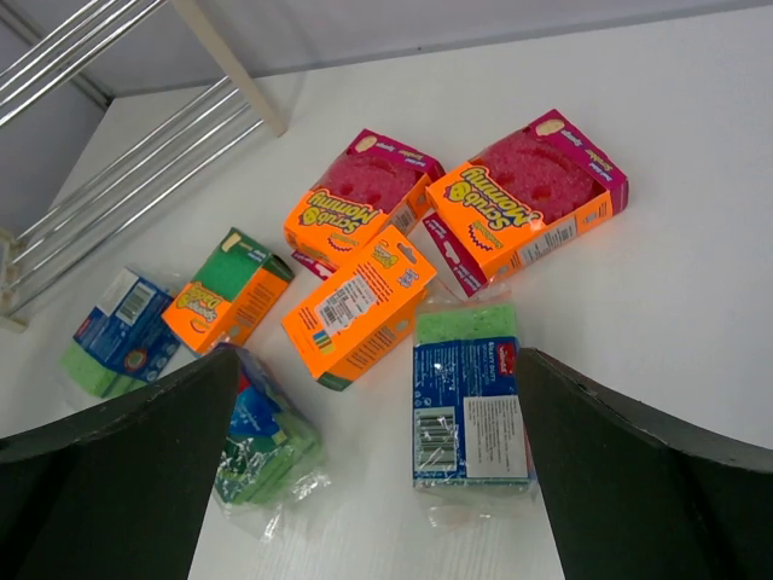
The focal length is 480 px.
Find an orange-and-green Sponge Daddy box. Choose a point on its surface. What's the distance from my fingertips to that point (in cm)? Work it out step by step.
Where the fingertips would meet: pixel (374, 358), depth ~ 14.9 cm
Orange-and-green Sponge Daddy box: pixel (355, 317), depth ~ 38.9 cm
Forward = object depth - fingertip depth = 38.9 - 14.9 = 24.0 cm
Right of the fingertips ~ -2.1 cm
Down from the fingertips ~ -0.1 cm
Total distance = sqrt(forward**2 + right**2 + down**2) = sqrt(24.0**2 + (-2.1)**2 + (-0.1)**2) = 24.1 cm
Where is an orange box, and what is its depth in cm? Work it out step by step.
Location: (329, 226)
Edge pixels: (315, 260), (413, 149)
Size in pixels = sqrt((413 - 315)**2 + (260 - 149)**2) = 148 px
Real size ~ 14.5 cm
Distance from the camera = focal length * real size / size in pixels = 480 * 14.5 / 148 = 47.0 cm
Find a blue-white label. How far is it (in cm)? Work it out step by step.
Location: (468, 422)
Edge pixels: (468, 341), (471, 483)
Size in pixels = sqrt((471 - 468)**2 + (483 - 341)**2) = 142 px
Real size ~ 9.0 cm
Distance from the camera = focal length * real size / size in pixels = 480 * 9.0 / 142 = 30.4 cm
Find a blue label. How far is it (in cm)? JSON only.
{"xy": [457, 369], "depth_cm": 31.9}
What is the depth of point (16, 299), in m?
0.642
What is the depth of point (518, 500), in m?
0.329
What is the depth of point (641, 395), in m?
0.330
